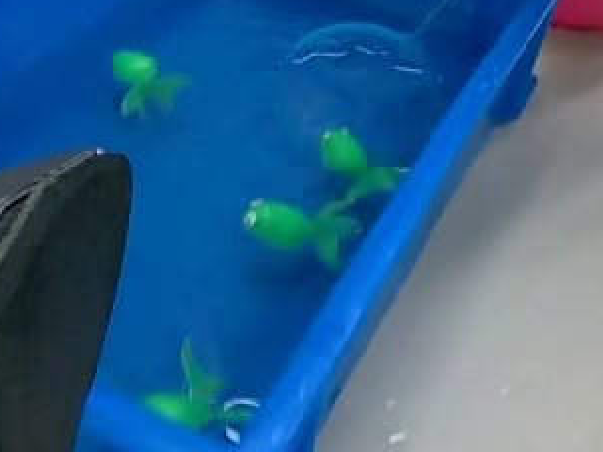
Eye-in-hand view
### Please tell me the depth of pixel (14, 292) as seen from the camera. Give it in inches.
2.6

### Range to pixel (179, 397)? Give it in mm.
245

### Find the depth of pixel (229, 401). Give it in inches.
9.6

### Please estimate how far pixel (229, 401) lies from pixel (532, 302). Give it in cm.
12.5

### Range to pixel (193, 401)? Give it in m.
0.243

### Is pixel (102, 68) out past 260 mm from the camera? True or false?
True

